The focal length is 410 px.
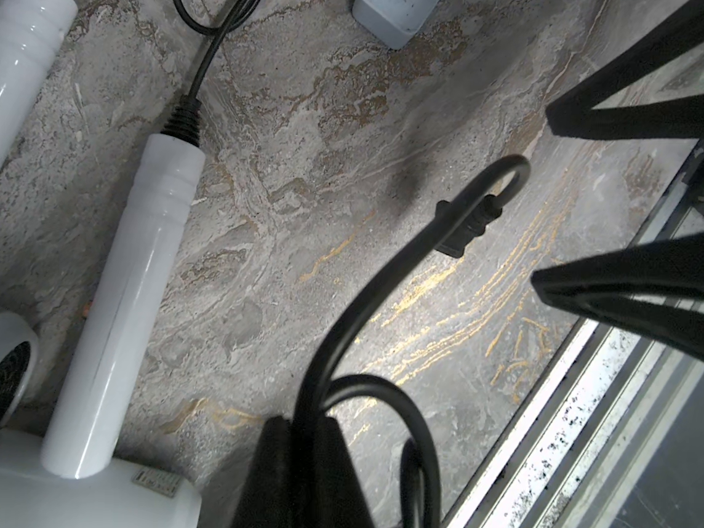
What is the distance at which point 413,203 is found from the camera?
273 millimetres

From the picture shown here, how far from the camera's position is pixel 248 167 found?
0.248 meters

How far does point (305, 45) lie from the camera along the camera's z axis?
0.824 feet

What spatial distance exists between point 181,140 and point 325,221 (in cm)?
9.8

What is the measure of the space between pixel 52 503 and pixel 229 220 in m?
0.152

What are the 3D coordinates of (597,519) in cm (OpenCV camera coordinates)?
(15.5, 15.1, 31.0)

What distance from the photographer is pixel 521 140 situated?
28.7 cm

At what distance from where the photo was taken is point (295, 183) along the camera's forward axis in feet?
0.838

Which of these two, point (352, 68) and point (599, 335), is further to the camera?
point (599, 335)

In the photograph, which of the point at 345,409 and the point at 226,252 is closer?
the point at 226,252

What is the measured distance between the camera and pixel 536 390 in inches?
11.83

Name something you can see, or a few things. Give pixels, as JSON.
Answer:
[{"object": "black cord", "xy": [369, 299]}]

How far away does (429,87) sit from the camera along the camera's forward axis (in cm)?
27.1

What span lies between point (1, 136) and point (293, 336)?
7.54 inches

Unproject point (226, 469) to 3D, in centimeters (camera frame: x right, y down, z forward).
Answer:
(-7.7, 11.4, 25.8)

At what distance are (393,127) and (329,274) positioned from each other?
3.90 inches

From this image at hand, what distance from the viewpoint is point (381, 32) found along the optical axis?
250 mm
